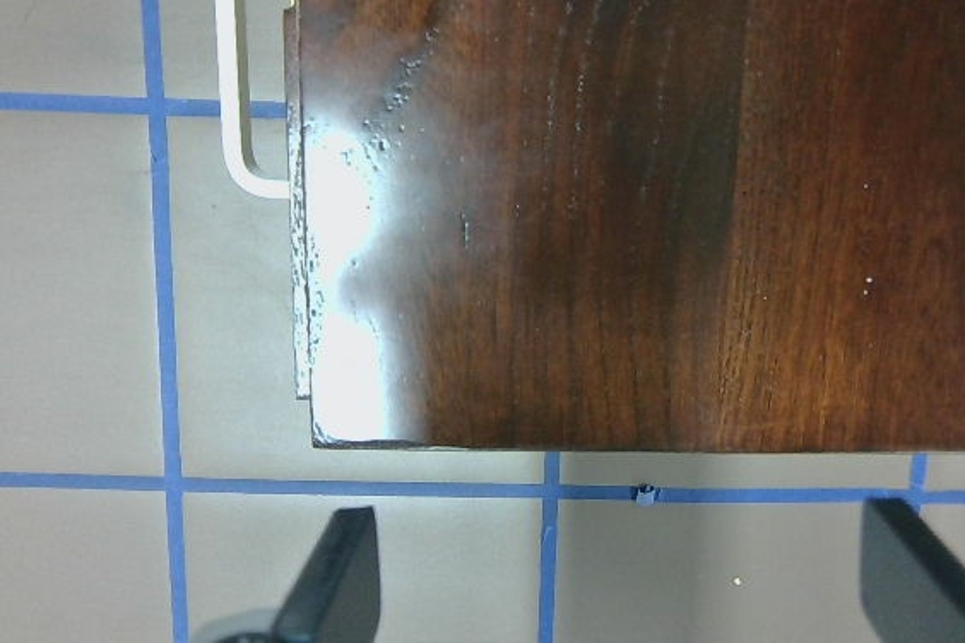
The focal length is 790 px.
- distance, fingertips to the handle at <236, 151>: 21.9 cm
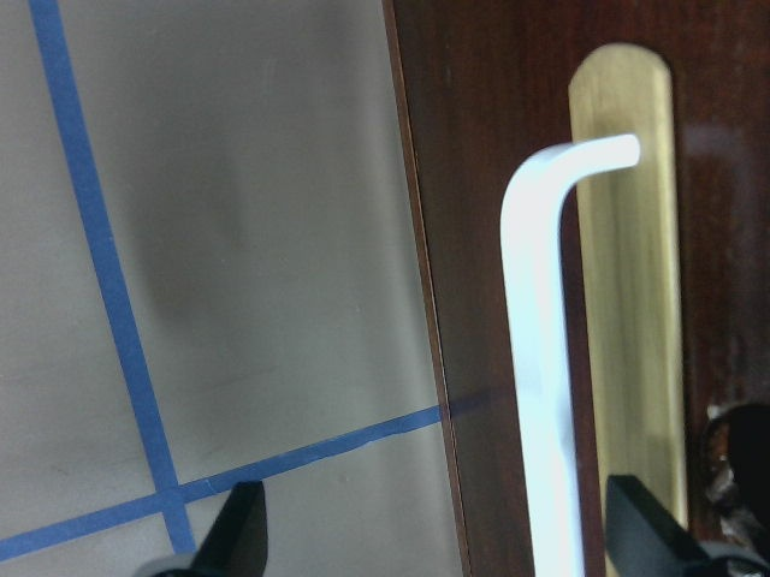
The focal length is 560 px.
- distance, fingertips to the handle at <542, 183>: 9.2 cm
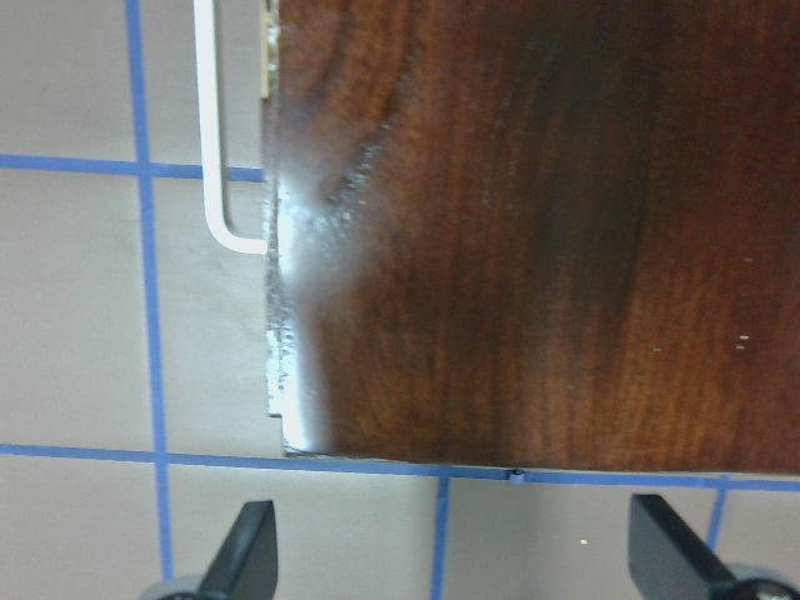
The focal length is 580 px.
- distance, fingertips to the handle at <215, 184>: 19.1 cm
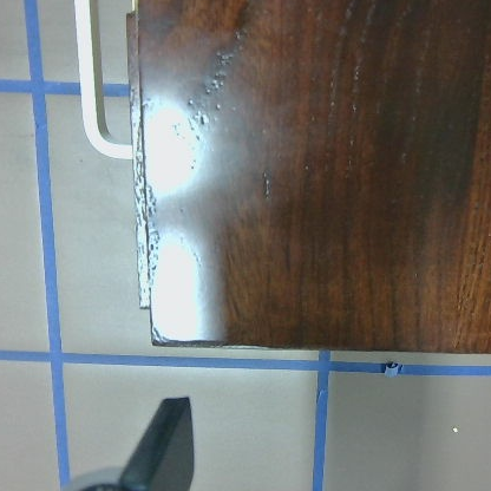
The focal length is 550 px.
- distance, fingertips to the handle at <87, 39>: 22.0 cm
